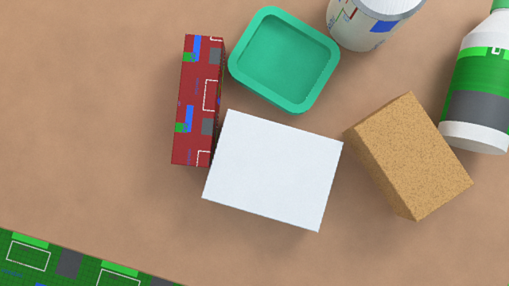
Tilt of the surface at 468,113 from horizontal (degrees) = 38
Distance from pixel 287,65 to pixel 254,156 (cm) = 10.9
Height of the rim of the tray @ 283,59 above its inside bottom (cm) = 1.2
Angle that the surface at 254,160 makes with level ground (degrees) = 0
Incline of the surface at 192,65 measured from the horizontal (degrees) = 0
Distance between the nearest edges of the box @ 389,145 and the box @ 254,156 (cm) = 1.2
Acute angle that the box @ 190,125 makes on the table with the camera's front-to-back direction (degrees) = 6
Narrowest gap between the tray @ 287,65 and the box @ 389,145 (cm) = 4.3
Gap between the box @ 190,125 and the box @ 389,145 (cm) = 13.2
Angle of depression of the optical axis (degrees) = 87
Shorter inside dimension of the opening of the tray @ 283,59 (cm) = 6.9
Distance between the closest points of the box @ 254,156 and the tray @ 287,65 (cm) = 1.7
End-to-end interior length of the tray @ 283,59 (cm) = 8.1
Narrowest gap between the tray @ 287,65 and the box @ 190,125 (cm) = 0.5
